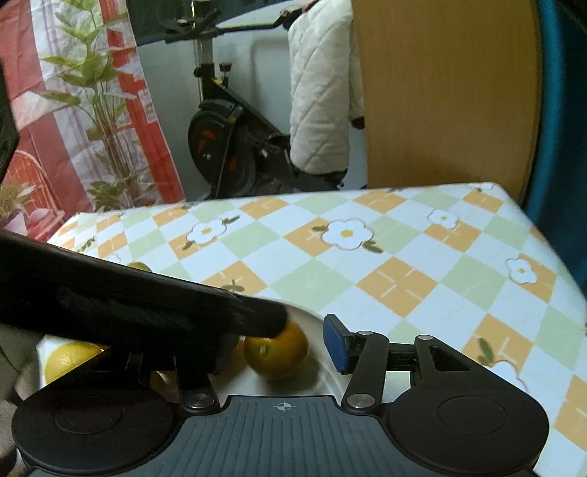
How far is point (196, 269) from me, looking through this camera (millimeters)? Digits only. 291
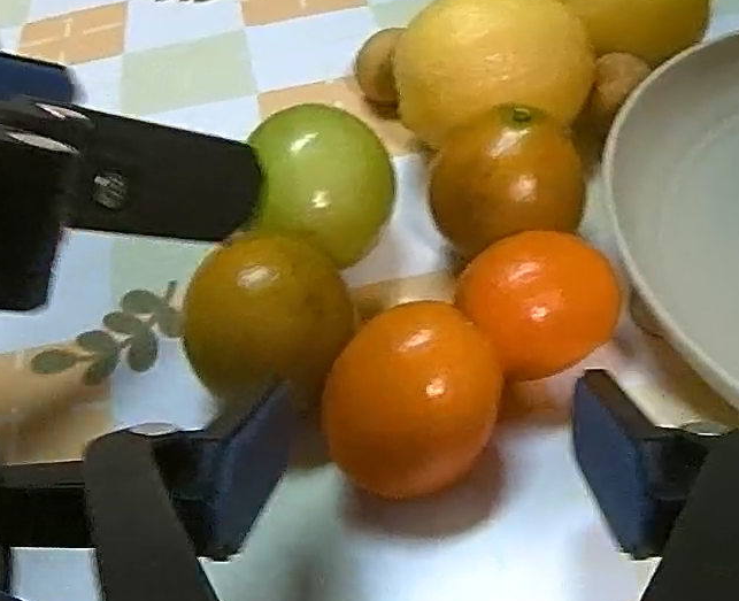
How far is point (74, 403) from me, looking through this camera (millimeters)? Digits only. 222
